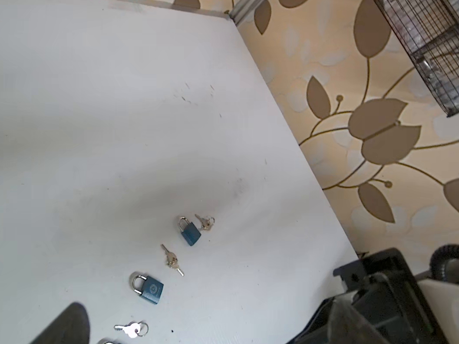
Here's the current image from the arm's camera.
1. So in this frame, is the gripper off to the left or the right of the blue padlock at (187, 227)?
right
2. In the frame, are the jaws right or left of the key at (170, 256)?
right
